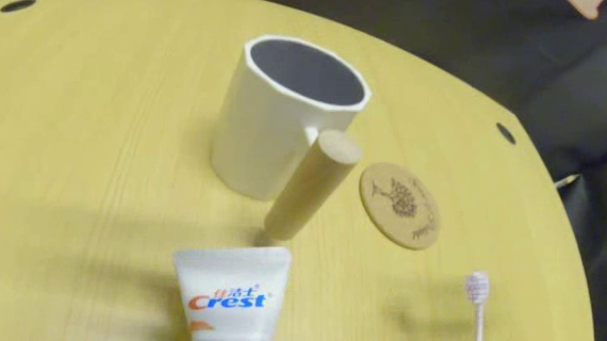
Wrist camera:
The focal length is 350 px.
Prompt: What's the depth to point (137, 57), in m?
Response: 0.320 meters.

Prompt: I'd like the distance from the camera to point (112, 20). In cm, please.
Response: 35.8 centimeters.

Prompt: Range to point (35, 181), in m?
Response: 0.187 meters.

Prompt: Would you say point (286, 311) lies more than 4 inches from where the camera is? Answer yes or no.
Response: Yes.

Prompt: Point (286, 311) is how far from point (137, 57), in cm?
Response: 32.0 centimeters.

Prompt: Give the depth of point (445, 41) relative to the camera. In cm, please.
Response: 64.5 centimeters.

